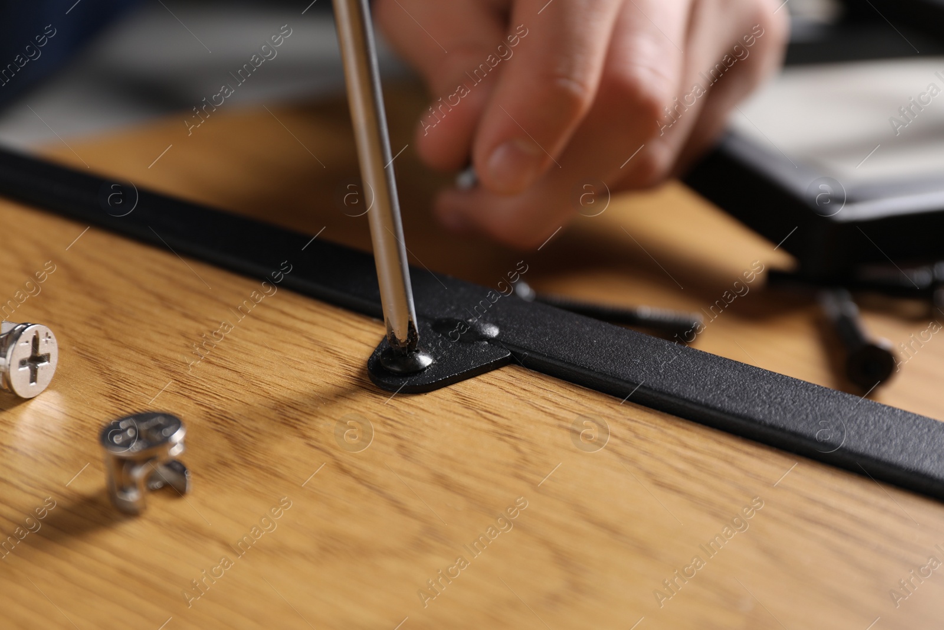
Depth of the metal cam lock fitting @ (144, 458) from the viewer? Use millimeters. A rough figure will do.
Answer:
182 millimetres.
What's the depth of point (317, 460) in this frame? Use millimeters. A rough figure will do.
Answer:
194 millimetres.
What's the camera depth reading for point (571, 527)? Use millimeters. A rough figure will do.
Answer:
185 millimetres.
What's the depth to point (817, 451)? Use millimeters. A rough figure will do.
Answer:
197 millimetres.
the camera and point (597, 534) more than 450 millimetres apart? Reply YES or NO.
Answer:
NO.
